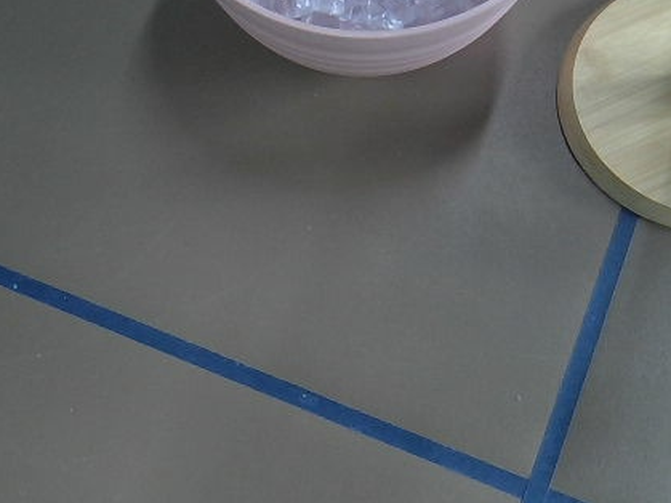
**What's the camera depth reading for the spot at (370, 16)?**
373 millimeters

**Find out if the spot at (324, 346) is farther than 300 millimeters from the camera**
yes

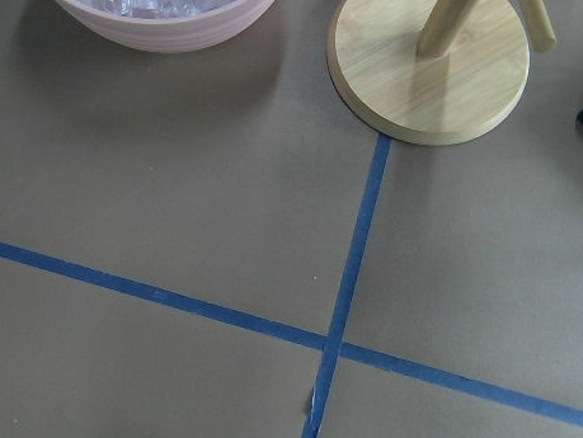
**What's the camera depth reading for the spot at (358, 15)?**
447 millimeters

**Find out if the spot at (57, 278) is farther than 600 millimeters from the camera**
no

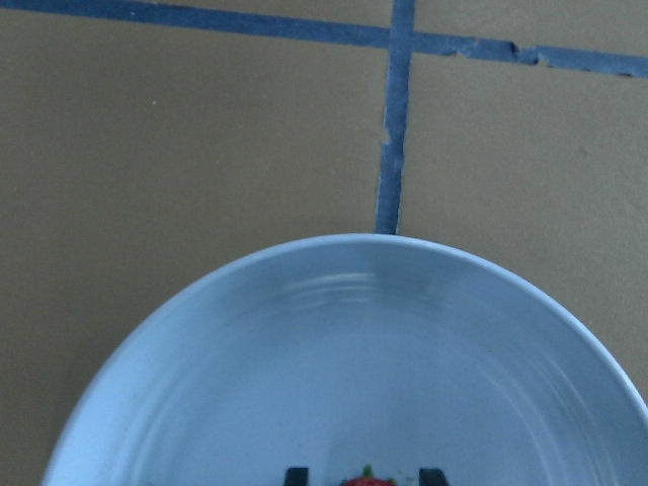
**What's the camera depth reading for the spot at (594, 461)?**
163 millimeters

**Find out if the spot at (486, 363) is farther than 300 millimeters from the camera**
no

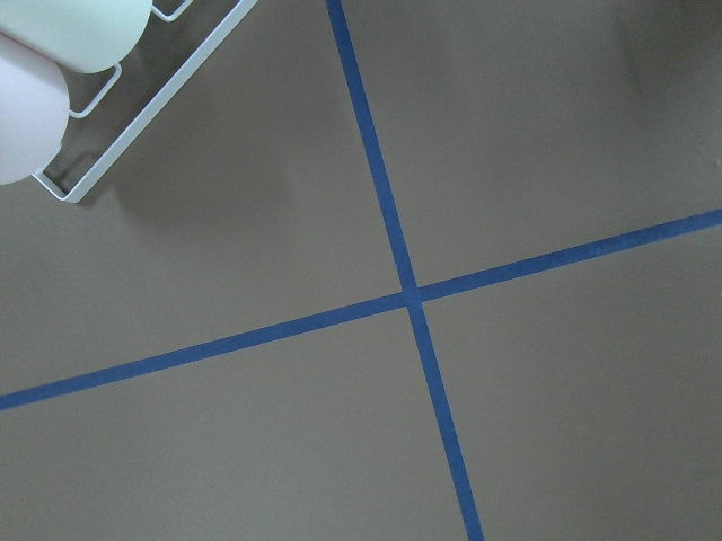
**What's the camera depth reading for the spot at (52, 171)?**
361 millimeters

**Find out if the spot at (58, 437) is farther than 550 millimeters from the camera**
no

